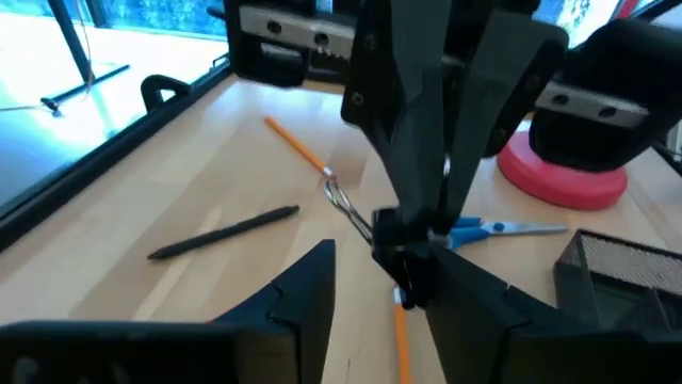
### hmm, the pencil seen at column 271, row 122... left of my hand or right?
left

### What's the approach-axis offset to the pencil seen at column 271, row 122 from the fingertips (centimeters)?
41.6

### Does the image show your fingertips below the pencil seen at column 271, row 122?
Yes

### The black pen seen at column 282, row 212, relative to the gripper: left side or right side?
left

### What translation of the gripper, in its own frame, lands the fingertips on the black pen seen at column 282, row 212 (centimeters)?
left: 7.3, down: 8.1, forward: 22.9

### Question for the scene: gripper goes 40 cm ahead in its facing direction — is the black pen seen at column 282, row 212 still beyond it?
No

